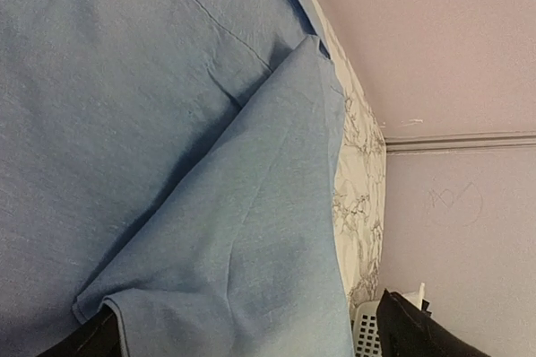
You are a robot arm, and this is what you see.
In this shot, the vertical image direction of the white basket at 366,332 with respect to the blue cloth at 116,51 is down.
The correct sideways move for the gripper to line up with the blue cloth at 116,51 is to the left.
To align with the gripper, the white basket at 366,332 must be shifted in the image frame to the left.
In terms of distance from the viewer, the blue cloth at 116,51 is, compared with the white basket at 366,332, closer.
